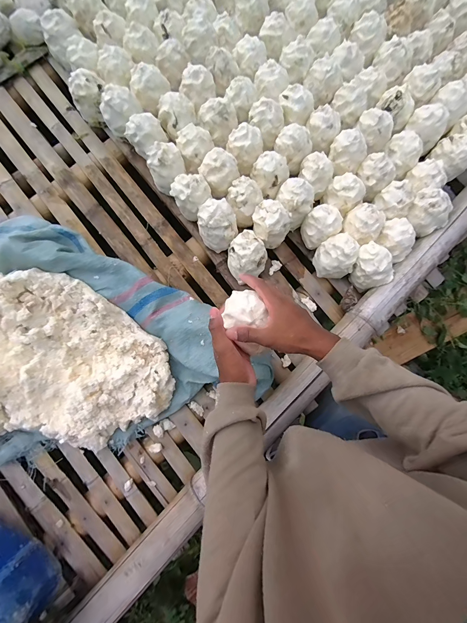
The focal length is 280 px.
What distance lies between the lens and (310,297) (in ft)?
2.27

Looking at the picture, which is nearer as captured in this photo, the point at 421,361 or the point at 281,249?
the point at 281,249

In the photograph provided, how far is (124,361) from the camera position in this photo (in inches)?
23.97

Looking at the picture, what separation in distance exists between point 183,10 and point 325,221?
66.0 centimetres

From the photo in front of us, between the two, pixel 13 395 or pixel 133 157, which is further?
pixel 133 157

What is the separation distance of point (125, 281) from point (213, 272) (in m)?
0.21

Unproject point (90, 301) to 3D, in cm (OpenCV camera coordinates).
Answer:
(-30.2, -2.2, 59.1)

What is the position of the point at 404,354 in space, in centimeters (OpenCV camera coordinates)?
(87.8, 22.2, 144.4)

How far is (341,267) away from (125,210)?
1.737ft

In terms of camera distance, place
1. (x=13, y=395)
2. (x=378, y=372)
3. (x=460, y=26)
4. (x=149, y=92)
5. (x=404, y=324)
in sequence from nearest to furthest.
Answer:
1. (x=378, y=372)
2. (x=13, y=395)
3. (x=149, y=92)
4. (x=460, y=26)
5. (x=404, y=324)

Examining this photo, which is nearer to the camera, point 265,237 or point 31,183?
point 265,237

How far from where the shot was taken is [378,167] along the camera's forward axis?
2.063 feet

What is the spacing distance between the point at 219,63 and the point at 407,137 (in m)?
0.46

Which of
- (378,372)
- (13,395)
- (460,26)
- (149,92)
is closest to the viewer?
(378,372)

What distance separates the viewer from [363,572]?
21.4 cm

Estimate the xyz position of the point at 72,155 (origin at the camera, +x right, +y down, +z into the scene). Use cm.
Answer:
(-40.6, -39.3, 70.9)

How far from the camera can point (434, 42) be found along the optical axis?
0.69 m

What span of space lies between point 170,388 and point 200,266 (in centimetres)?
29.1

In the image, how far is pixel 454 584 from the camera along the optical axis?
17.9cm

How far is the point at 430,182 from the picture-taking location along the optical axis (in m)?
0.63

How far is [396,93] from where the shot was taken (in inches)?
25.61

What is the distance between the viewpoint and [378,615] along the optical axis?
0.609ft

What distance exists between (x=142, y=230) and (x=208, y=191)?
191 mm
